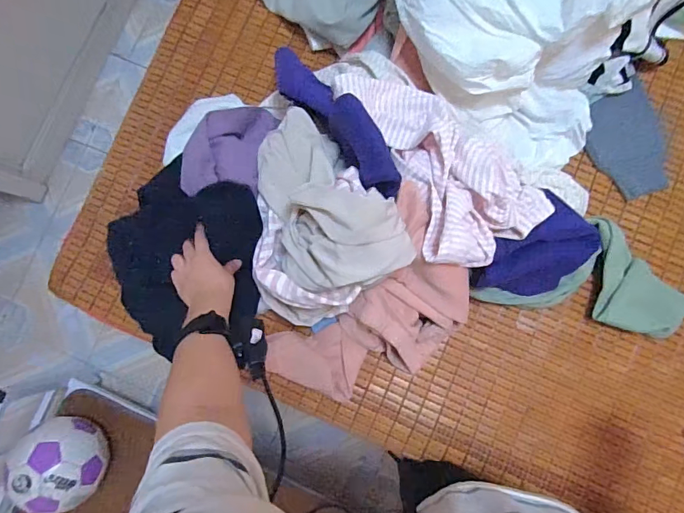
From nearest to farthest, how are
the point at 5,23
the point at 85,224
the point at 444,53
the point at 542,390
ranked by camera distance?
the point at 444,53, the point at 542,390, the point at 85,224, the point at 5,23

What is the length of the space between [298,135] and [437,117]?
0.199 metres

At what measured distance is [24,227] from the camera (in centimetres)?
138.3

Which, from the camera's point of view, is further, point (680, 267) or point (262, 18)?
point (262, 18)

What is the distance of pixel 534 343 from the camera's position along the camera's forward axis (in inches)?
29.57

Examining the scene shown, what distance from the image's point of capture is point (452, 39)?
0.649m

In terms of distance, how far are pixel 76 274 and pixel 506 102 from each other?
2.695ft

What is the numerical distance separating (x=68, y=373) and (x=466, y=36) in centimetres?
133.6

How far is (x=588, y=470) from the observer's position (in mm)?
721

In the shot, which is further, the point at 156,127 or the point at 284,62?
the point at 156,127

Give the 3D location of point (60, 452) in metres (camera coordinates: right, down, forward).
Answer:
(-0.613, 0.425, 0.943)

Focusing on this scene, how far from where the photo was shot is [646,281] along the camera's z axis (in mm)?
730

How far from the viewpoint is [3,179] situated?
128.5cm

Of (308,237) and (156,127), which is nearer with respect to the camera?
(308,237)

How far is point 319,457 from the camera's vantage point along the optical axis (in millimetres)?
1180

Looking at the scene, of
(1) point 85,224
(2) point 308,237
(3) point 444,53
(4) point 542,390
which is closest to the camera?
(2) point 308,237

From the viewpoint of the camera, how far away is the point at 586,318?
745 mm

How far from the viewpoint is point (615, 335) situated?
0.741 metres

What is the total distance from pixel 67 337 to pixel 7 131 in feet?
2.044

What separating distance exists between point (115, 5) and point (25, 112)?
17.01 inches

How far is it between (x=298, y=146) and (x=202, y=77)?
1.234 ft

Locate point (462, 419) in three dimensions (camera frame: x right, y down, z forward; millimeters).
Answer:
(204, 276, 743)

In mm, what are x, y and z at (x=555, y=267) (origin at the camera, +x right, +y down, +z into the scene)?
(342, 17, 703)
